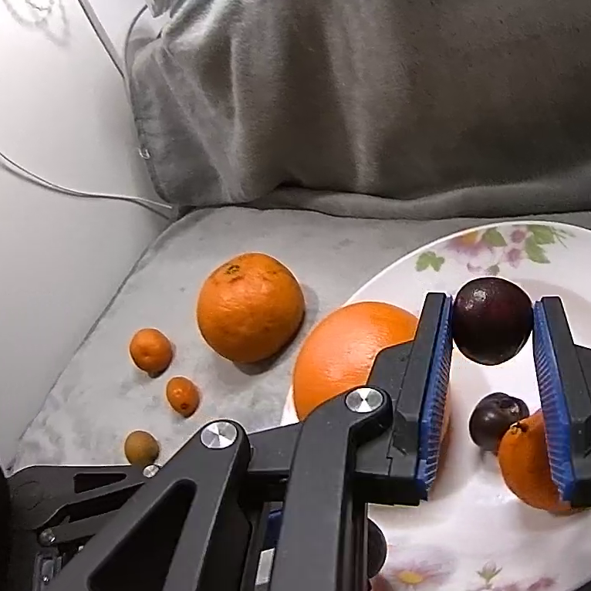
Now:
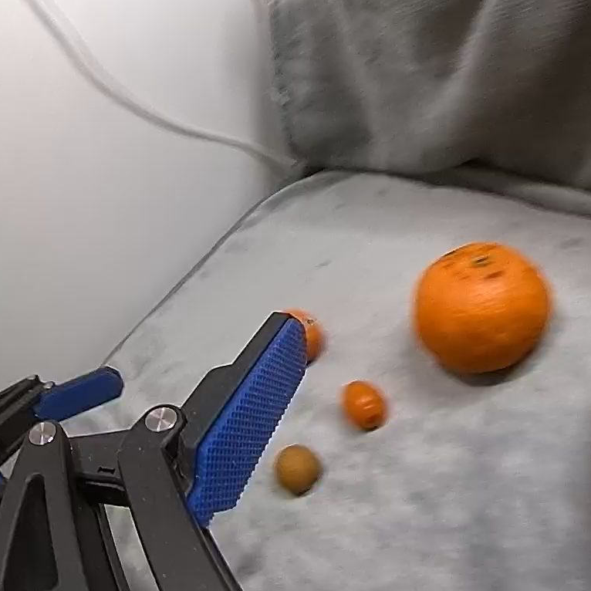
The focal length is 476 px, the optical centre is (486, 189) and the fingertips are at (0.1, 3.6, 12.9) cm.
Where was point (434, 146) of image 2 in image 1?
[243, 177]
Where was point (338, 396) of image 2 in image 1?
[165, 391]
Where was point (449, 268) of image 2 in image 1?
[213, 277]
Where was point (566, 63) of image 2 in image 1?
[296, 87]
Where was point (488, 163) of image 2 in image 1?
[298, 183]
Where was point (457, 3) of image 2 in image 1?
[215, 55]
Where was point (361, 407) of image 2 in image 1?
[174, 397]
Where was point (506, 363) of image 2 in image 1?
[266, 352]
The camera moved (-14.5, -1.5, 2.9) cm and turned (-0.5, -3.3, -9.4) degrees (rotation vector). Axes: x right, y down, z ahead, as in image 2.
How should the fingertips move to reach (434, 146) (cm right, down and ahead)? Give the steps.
Match in image 1: (243, 177)
Lens distortion: too large to triangulate
Depth by eye ≈ 36.6 cm
Right of the camera = (x - centre x) · depth / focal length = (434 - 486) · 36.6 / 476 = -4.0 cm
Down from the camera = (y - centre y) · depth / focal length = (146 - 189) · 36.6 / 476 = -3.3 cm
Offset = (right, down, depth) - fingertips = (-4.0, -3.3, 36.6) - (0.1, 3.6, 12.9) = (-4.1, -6.9, 23.7) cm
Is that point where the fingertips would close? no
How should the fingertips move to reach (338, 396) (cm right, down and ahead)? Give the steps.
Match in image 1: (165, 391)
Lens distortion: too large to triangulate
Depth by eye ≈ 25.5 cm
Right of the camera ≈ -8.9 cm
Down from the camera ≈ 12.4 cm
Offset = (right, down, depth) - fingertips = (-8.9, 12.4, 25.5) - (0.1, 3.6, 12.9) = (-9.0, 8.8, 12.6) cm
Is that point where the fingertips would close? no
